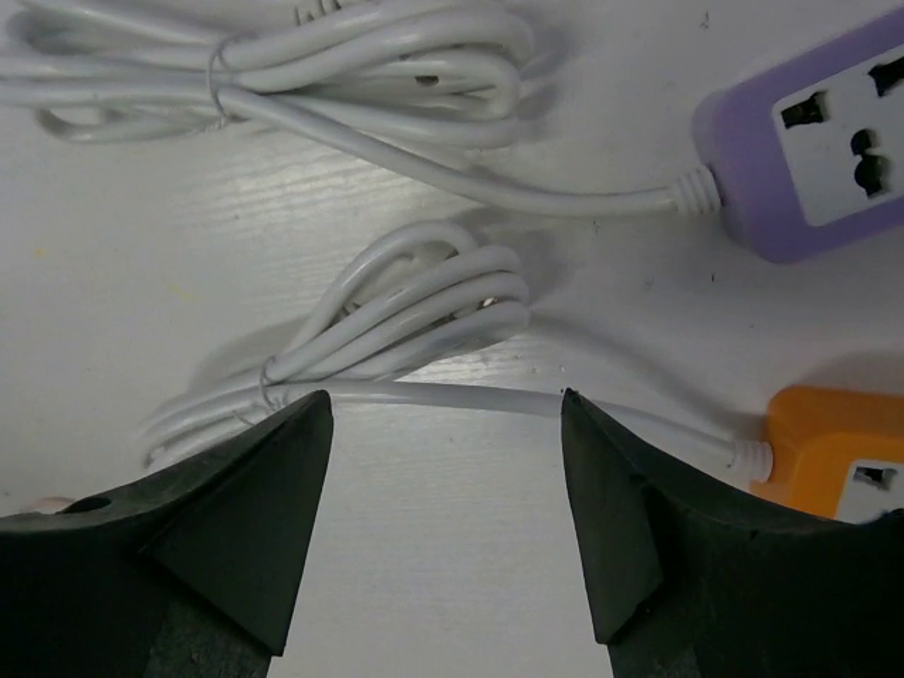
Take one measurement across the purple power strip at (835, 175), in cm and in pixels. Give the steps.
Physical size ≈ 4.8 cm
Edges: (793, 59), (859, 238)
Size in the image = √((859 - 793)² + (238 - 59)²) = 191 px
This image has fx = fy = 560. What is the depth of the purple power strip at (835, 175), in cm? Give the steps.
Distance from the camera = focal length · physical size / size in the image = 560 · 4.8 / 191 = 14.1 cm
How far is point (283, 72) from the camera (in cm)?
16.1
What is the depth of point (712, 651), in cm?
6.2
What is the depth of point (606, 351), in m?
0.199
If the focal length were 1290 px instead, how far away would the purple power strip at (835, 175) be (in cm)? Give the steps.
Distance from the camera = focal length · physical size / size in the image = 1290 · 4.8 / 191 = 32.4 cm
